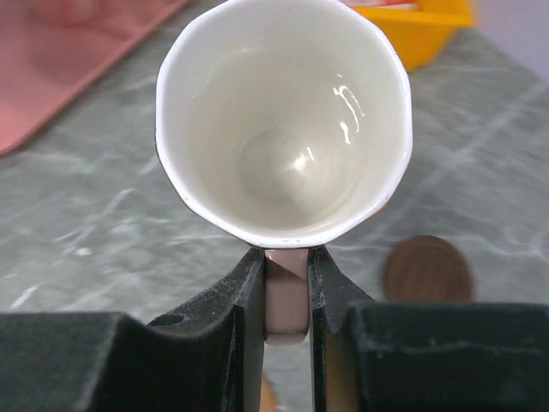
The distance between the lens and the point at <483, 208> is 36.1 centimetres.
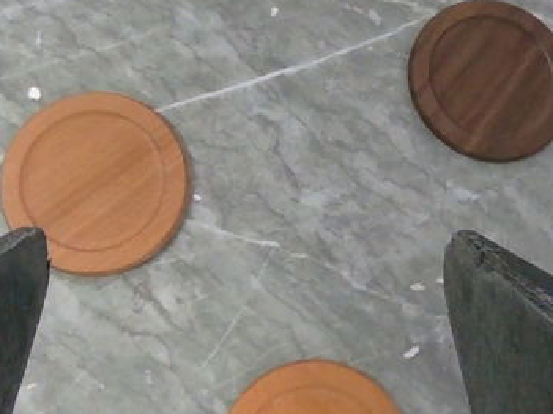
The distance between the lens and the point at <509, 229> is 35.1 centimetres.
